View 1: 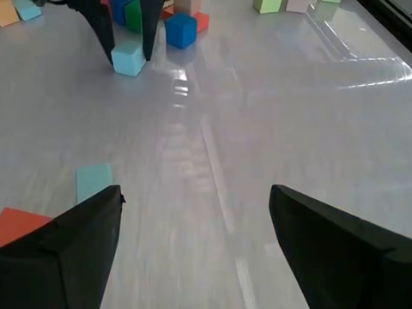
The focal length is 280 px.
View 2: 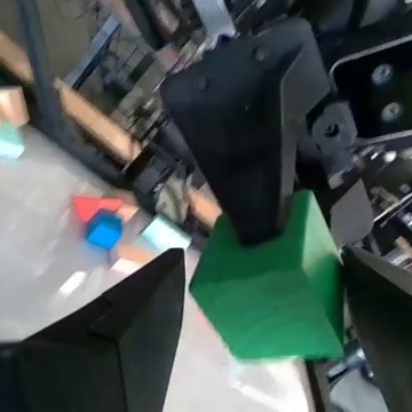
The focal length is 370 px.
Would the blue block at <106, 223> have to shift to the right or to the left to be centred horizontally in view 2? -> right
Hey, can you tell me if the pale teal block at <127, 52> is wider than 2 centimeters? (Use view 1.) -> Yes
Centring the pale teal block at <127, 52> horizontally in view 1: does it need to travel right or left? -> right
